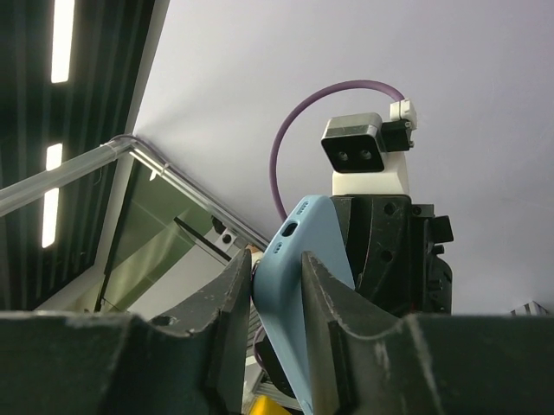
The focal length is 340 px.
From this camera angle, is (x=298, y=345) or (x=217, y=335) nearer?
(x=217, y=335)

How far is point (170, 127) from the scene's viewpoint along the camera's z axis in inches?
32.10

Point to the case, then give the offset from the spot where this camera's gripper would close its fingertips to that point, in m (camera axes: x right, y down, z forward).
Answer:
(323, 232), offset (0.024, -0.009, 0.026)

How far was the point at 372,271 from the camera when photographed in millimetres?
218

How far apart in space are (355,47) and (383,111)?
11.5 cm

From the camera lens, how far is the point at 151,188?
3.32 meters

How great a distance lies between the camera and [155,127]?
83.4 cm

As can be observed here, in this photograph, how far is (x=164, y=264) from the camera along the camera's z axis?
12.809ft

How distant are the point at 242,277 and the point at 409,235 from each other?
16.1 centimetres

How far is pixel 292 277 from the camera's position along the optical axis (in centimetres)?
14.5

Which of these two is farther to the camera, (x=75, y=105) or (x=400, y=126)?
(x=75, y=105)

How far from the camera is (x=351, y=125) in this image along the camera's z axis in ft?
0.79

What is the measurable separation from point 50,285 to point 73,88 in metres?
2.57

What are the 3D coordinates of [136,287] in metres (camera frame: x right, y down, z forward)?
(-1.886, 1.000, 4.415)

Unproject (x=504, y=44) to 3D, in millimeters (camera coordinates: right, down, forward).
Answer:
(319, -238, 477)

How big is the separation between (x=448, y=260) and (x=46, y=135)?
8.360 ft

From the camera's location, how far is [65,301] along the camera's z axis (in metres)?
3.94

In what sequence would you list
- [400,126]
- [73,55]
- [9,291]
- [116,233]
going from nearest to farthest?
[400,126] → [73,55] → [9,291] → [116,233]
